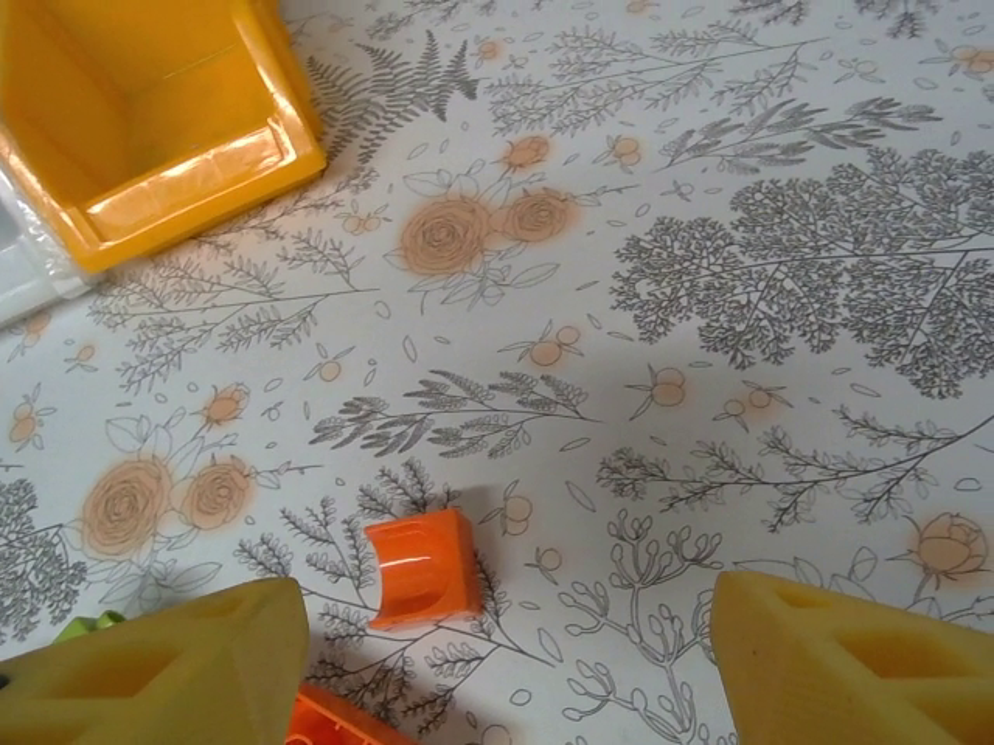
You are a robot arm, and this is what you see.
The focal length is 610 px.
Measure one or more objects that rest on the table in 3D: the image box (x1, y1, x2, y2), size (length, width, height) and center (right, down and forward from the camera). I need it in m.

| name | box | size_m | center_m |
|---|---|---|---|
| orange plastic block | [365, 509, 483, 629] | [0.032, 0.031, 0.020] | [-0.022, 0.064, 0.195] |

